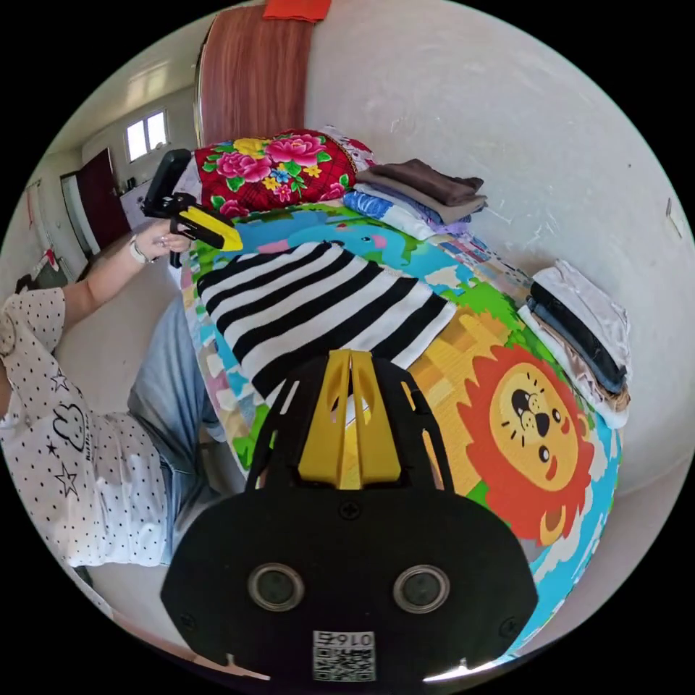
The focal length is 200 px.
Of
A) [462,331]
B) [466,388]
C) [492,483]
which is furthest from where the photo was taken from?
[462,331]

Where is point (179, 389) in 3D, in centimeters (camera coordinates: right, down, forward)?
(-47.5, 9.8, 44.5)

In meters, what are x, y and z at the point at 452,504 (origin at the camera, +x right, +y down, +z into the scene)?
(0.029, 0.043, 0.044)

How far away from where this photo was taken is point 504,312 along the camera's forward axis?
0.458 metres

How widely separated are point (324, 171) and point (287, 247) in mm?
548

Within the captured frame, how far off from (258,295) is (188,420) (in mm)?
413

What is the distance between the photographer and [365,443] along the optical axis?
0.226 ft

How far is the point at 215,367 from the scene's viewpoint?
1.004ft

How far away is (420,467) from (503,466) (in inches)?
12.38

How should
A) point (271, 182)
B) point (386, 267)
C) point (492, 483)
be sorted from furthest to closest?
point (271, 182) → point (386, 267) → point (492, 483)

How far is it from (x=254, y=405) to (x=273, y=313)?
16.8 cm

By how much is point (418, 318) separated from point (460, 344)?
0.329ft

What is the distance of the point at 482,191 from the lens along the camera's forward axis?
57.6 centimetres

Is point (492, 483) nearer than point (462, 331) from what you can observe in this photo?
Yes

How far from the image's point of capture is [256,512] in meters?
0.043

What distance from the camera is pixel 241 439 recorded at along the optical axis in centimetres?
24.8

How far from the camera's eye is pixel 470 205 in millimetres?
544

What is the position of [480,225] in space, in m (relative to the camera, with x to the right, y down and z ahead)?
(0.578, -0.569, 0.683)

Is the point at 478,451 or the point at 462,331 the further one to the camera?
the point at 462,331

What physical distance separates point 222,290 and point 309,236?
1.082 ft

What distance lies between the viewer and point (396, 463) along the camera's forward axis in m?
0.062

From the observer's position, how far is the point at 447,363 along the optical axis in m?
0.345
